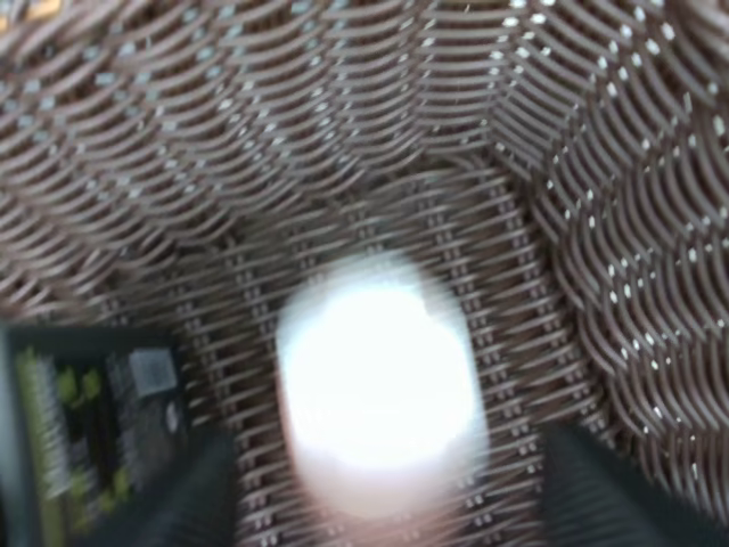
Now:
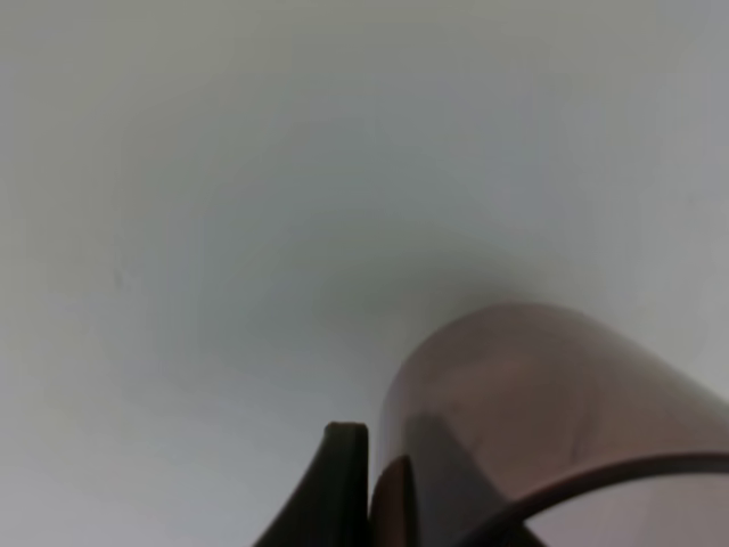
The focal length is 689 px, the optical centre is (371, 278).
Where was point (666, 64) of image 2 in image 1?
out of view
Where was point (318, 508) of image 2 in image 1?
on the gripper
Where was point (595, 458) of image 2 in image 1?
out of view
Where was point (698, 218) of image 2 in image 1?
out of view
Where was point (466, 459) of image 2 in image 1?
on the gripper
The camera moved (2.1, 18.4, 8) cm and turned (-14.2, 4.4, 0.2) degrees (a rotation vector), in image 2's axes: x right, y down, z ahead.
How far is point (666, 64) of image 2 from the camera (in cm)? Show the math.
Same point in image 1: out of view, so can't triangulate
Depth ≈ 15.9 cm
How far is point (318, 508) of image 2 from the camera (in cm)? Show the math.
Same point in image 1: it moves with the camera, so can't triangulate
Depth ≈ 9.0 cm
